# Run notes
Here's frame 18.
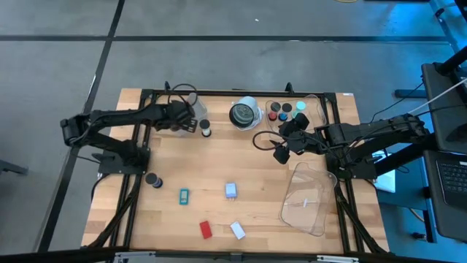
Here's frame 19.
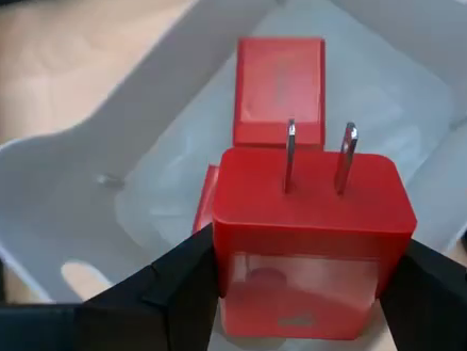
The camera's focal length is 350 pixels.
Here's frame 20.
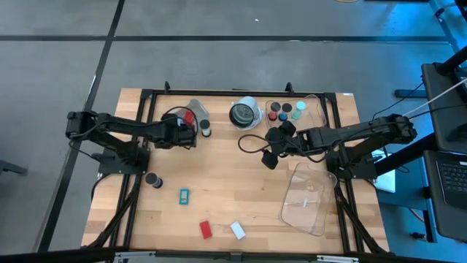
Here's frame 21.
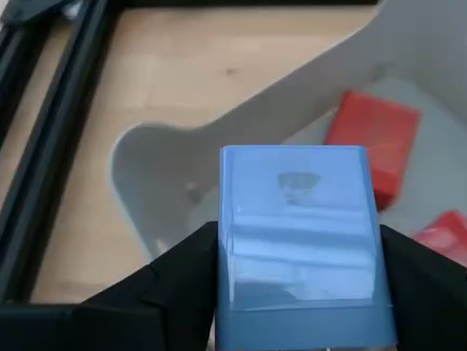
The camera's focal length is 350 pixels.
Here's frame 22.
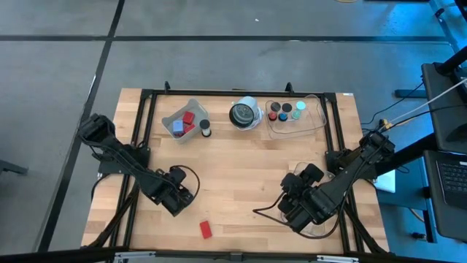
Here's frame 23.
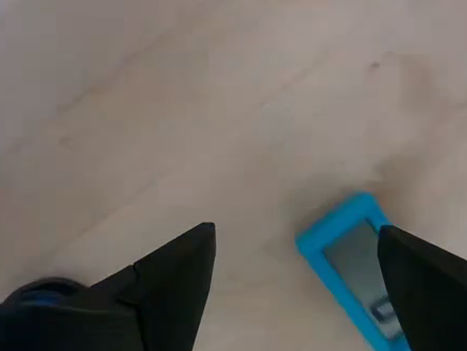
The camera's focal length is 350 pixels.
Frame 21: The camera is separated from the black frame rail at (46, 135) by 0.228 m.
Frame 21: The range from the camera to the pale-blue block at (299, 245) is 0.087 m.
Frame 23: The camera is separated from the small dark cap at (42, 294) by 0.144 m.
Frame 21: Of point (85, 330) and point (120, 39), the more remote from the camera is point (120, 39).
